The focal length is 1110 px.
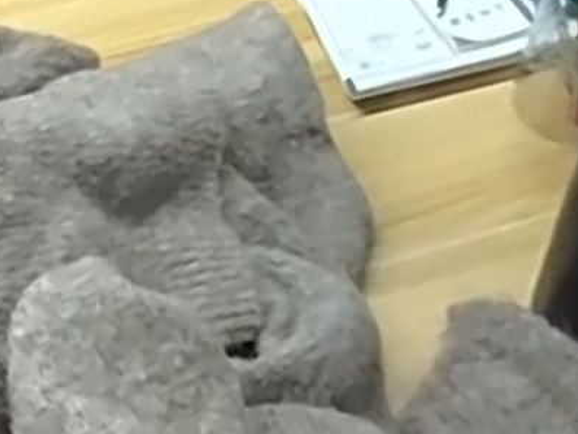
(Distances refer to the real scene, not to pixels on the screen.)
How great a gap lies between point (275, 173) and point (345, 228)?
5.9 cm

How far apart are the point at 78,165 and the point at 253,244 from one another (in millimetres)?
126

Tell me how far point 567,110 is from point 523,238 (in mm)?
115

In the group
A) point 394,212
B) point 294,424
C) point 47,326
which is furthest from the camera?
point 394,212

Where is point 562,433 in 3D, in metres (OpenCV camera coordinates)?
(0.162, 0.128, 0.695)

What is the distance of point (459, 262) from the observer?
774 mm

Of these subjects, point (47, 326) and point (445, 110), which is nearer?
point (47, 326)

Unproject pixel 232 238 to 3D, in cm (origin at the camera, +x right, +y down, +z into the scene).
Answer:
(-3.5, 1.3, 68.2)

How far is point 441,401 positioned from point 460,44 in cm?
30.3

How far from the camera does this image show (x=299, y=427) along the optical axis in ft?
1.96

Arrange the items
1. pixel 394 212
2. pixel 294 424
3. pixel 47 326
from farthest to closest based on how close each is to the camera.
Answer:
pixel 394 212
pixel 294 424
pixel 47 326

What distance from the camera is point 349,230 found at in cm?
74.8

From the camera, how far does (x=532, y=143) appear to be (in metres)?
0.84

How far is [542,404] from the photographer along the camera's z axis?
2.300 feet

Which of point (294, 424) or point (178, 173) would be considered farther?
point (178, 173)

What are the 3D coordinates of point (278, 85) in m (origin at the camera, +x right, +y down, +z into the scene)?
(-0.008, -0.088, 0.746)

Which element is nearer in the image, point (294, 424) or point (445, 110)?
point (294, 424)

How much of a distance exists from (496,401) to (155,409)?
0.26 metres

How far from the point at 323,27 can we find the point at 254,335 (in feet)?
1.10

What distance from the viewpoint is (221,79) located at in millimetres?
748

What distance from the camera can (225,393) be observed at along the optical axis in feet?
1.78

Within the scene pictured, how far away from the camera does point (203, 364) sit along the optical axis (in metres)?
0.54

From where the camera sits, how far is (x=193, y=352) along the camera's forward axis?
1.762ft
